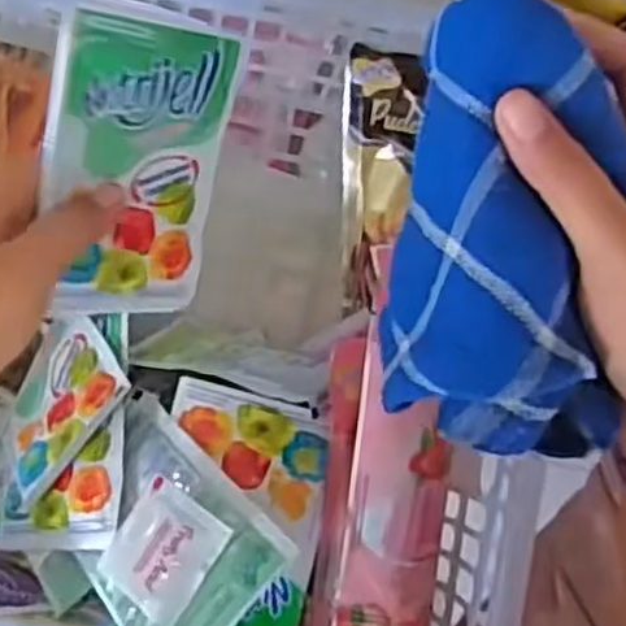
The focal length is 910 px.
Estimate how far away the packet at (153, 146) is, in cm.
35.0
